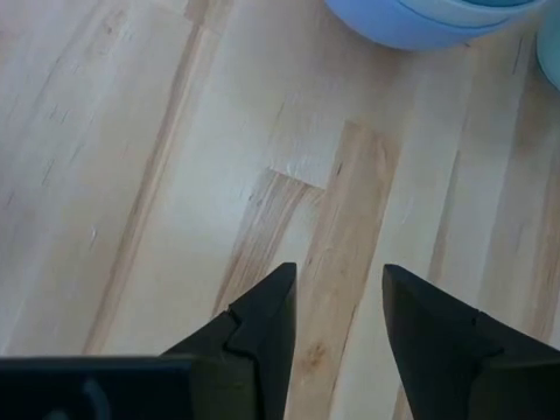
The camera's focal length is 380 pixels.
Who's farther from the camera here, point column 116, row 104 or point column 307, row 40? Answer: point column 307, row 40
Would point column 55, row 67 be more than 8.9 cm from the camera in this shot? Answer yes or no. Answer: yes
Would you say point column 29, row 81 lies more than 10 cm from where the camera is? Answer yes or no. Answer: yes
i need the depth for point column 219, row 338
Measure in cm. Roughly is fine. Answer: 6 cm
